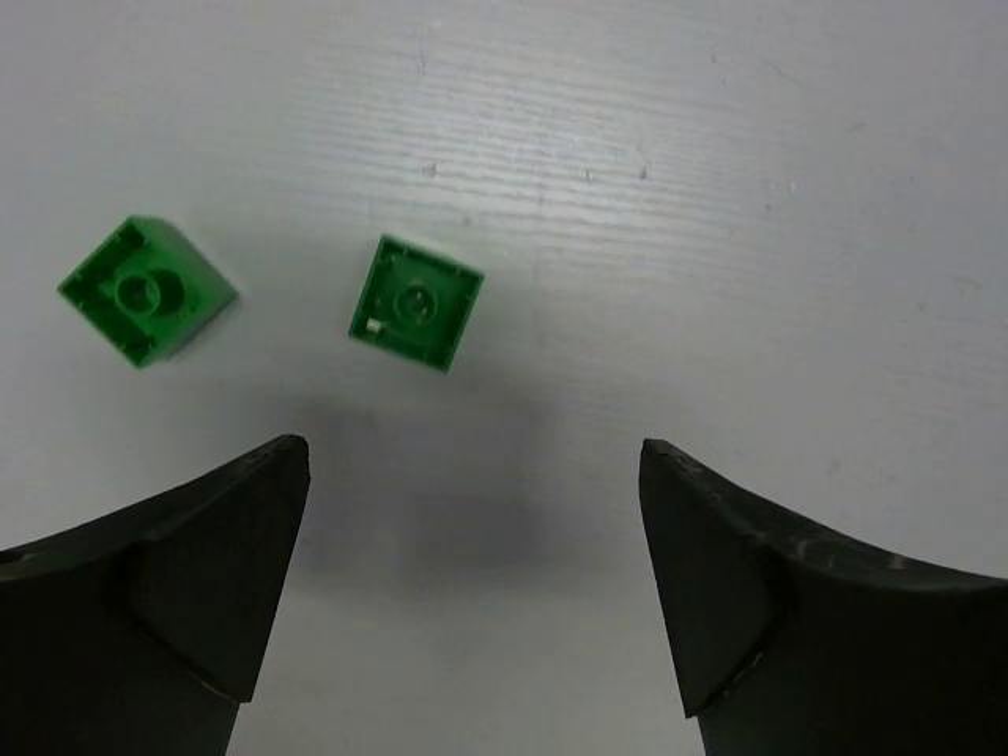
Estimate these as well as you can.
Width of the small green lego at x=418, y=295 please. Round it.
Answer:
A grasp on the small green lego at x=418, y=295 requires a jaw opening of about 3 centimeters.
